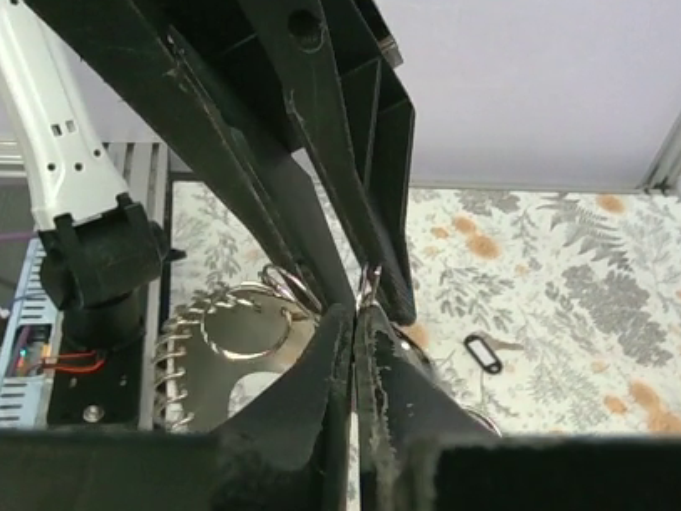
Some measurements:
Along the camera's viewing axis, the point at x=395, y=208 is 19.9 centimetres out.
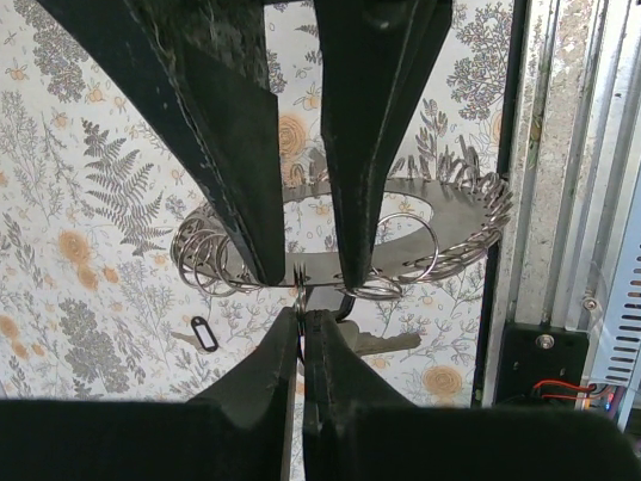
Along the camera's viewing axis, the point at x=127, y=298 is 55.9 centimetres out.
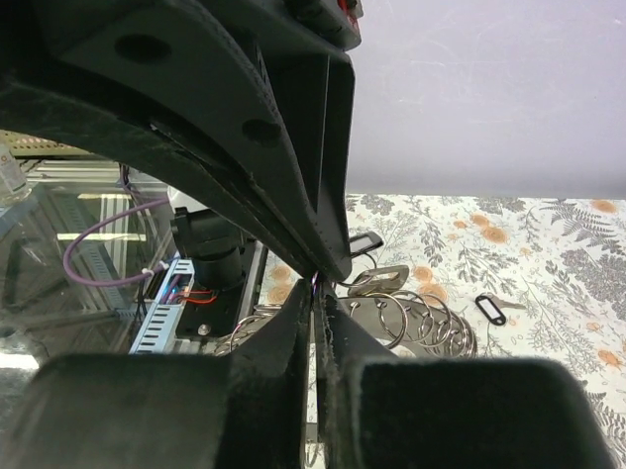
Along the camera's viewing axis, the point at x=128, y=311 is 50.5 centimetres out.
